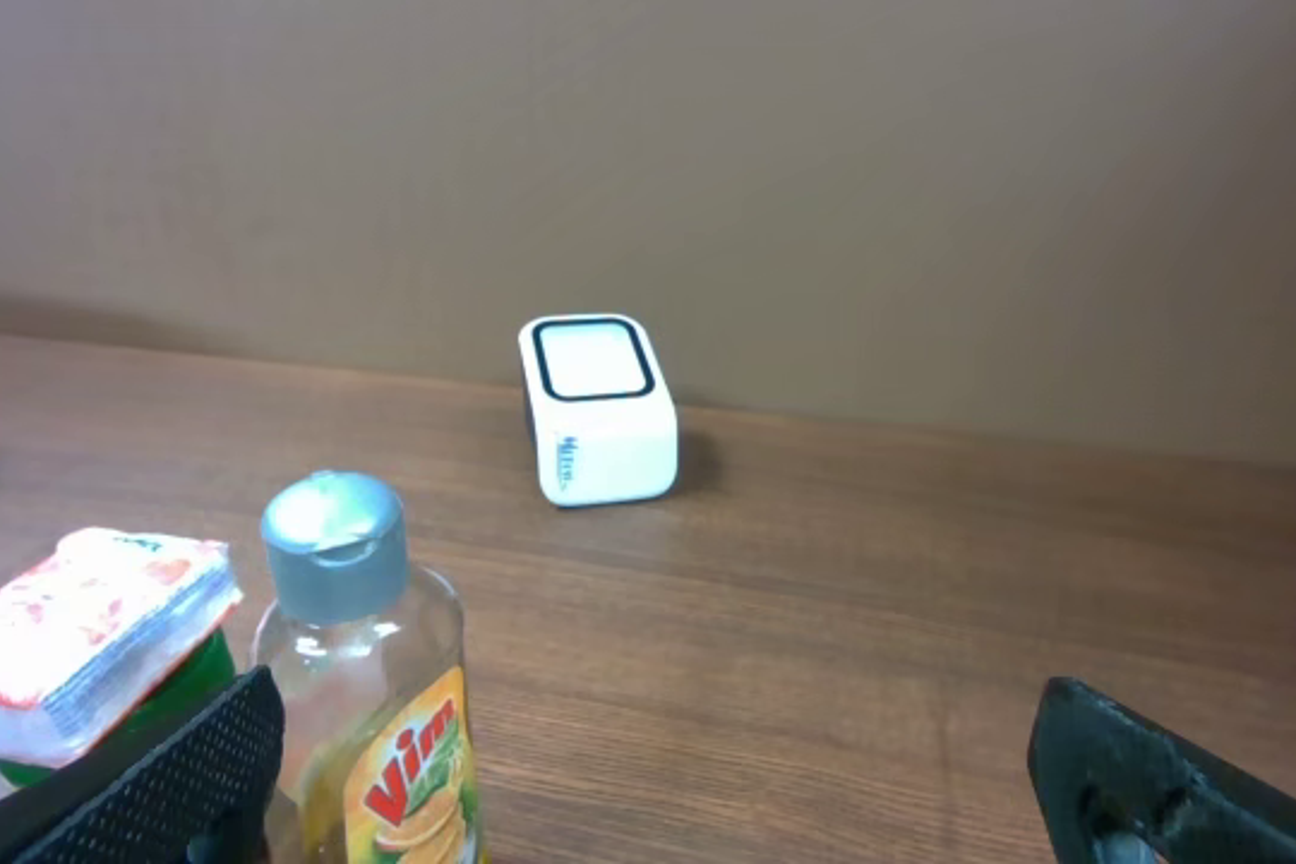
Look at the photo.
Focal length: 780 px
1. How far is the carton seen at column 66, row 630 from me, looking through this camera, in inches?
8.4
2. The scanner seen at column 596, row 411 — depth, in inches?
19.1
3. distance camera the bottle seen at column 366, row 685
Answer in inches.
7.4
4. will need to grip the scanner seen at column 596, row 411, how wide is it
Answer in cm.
9.1
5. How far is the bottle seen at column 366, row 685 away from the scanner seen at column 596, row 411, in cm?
30.6
